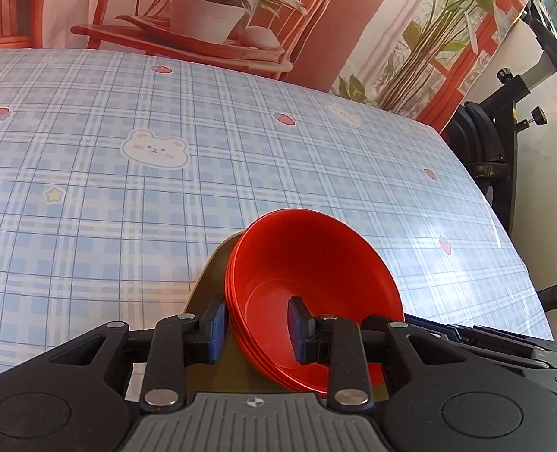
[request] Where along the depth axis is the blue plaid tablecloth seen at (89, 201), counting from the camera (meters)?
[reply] 0.215 m
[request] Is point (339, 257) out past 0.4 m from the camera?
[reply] No
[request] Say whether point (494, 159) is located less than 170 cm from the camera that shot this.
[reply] Yes
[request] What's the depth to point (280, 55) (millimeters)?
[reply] 582 mm
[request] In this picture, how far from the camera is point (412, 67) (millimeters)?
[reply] 648 mm
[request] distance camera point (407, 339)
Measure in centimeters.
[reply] 8.4 cm
